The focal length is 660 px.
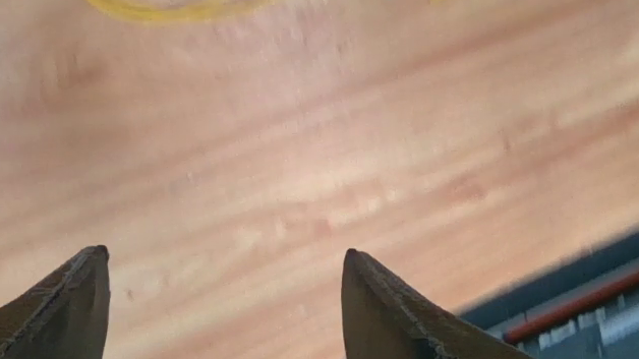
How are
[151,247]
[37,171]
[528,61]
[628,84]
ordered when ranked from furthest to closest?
[628,84], [528,61], [151,247], [37,171]

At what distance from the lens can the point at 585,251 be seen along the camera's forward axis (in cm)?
36.1

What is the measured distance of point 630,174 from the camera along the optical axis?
346 mm

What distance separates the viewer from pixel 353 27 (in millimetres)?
267

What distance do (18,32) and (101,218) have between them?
7.7 centimetres

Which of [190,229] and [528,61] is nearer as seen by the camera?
[190,229]

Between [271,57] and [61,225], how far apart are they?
0.346 ft

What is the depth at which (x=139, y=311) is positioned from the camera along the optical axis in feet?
0.896

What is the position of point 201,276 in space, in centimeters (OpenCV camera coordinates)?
(-5.1, 4.1, 27.8)

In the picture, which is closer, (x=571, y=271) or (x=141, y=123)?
(x=141, y=123)

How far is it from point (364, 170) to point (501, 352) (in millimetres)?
198

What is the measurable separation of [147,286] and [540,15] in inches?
8.01

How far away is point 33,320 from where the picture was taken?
93 mm

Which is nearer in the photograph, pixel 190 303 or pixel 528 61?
pixel 190 303

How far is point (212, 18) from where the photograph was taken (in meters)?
0.245

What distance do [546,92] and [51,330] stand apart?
0.266 meters

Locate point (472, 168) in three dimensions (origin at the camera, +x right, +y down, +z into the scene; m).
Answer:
(0.068, -0.005, 0.311)

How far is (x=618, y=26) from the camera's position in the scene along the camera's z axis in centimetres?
31.4

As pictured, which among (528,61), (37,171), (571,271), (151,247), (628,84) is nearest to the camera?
(37,171)

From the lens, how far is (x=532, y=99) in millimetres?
310

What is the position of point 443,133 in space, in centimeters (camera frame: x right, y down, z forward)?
(5.3, -2.0, 29.9)

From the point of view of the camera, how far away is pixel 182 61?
246 mm

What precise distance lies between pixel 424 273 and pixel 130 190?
146 millimetres
